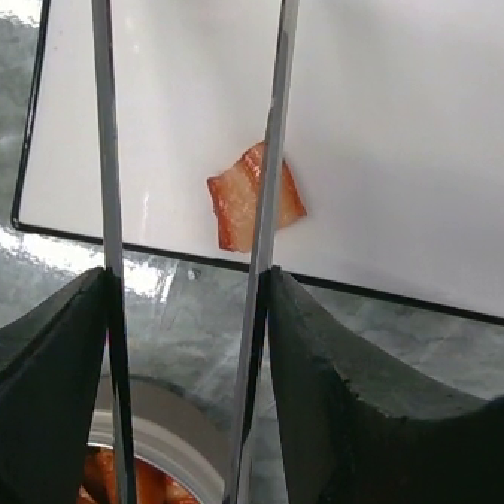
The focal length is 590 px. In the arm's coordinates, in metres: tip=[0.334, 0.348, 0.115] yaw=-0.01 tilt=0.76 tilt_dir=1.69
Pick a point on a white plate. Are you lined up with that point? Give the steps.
White plate: pixel (449, 36)
Spot straight below the gripper: (219, 234)
Gap right in the picture ≈ 0.084 m
Gap up in the picture ≈ 0.074 m
Picture right, in the arm's axes = (cos(yaw), sin(yaw)) = (cos(-0.01), sin(-0.01)) = (1.000, -0.010)
Picture up, in the arm's axes = (-sin(yaw), cos(yaw)) = (0.010, 1.000)
Move = gap right × picture right + gap up × picture up = 0.084 × (1.000, -0.010) + 0.074 × (0.010, 1.000) = (0.085, 0.073) m
Target = tip + move = (0.334, 0.348) + (0.085, 0.073) = (0.419, 0.421) m
Length of the move = √(0.085² + 0.073²) = 0.112 m
Lined up (within 0.02 m)? 0.112 ≥ 0.02, so no
